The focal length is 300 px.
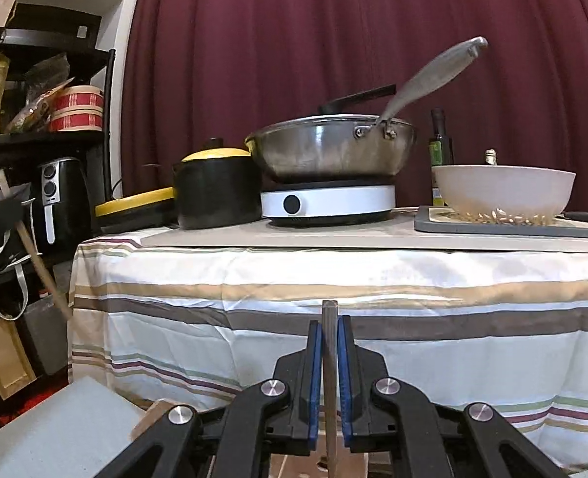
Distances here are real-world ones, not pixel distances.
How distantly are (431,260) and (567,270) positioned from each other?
0.549 feet

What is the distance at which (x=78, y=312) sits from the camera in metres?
0.633

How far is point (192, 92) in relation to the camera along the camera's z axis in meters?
0.974

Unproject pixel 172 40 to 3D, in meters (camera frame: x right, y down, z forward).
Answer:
(-0.513, -0.795, 0.933)

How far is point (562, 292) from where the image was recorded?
0.211 metres

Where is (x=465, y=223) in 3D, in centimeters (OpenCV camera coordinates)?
(22.1, -2.2, 34.2)

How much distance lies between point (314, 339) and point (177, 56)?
1.231 meters

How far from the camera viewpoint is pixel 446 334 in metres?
0.269

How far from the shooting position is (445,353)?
27.2 cm

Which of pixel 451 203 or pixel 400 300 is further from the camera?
pixel 451 203

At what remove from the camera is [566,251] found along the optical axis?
0.245 meters

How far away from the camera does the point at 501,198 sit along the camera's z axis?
29.8cm

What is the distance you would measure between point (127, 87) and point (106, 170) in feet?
1.233

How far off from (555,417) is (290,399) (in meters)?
0.401

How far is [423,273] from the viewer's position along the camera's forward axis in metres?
0.303

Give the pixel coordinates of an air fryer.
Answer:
(58,199)

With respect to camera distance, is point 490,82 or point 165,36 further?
point 165,36

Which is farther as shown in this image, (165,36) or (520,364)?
(165,36)
